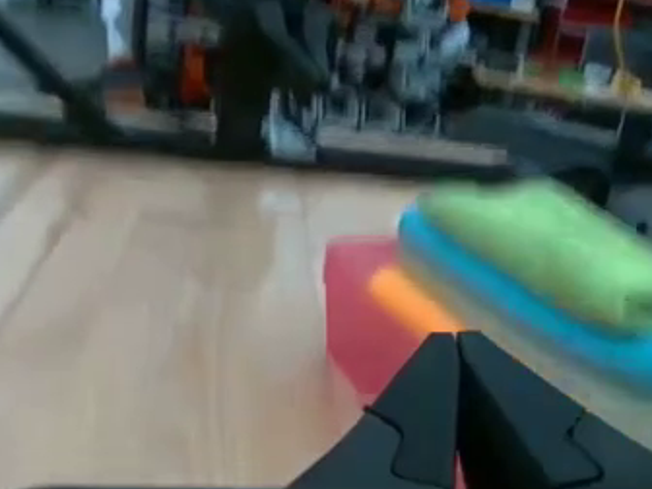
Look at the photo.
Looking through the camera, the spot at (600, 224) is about 13 in away.
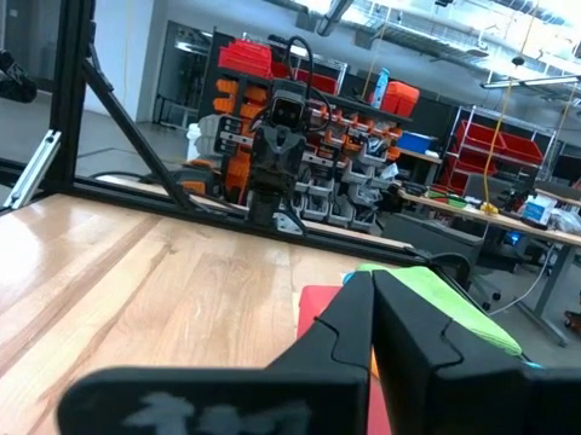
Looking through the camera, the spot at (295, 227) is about 31 in away.
